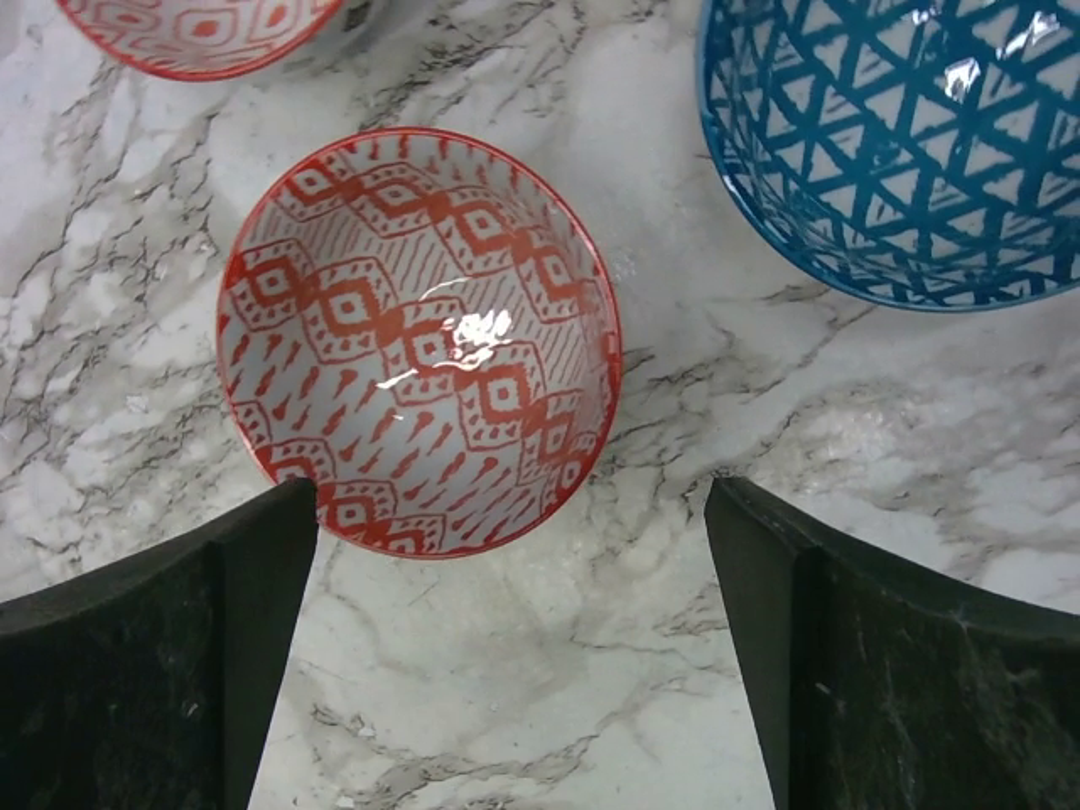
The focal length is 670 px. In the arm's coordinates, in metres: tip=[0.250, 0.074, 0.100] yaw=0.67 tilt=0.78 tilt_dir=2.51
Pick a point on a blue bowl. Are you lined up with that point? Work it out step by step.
Blue bowl: pixel (895, 137)
Spot straight below the gripper: (555, 451)
Offset right in the picture ≈ 0.092 m
Offset up in the picture ≈ 0.089 m
Picture right, in the arm's axes = (cos(yaw), sin(yaw)) = (cos(0.67), sin(0.67)) = (0.784, 0.621)
Picture up, in the arm's axes = (-sin(yaw), cos(yaw)) = (-0.621, 0.784)
Move = offset right × picture right + offset up × picture up = 0.092 × (0.784, 0.621) + 0.089 × (-0.621, 0.784) = (0.017, 0.127) m
New position = tip + move = (0.250, 0.074) + (0.017, 0.127) = (0.267, 0.201) m
Distance to move = √(0.017² + 0.127²) = 0.128 m
Lined up (within 0.02 m)? 0.128 ≥ 0.02, so no
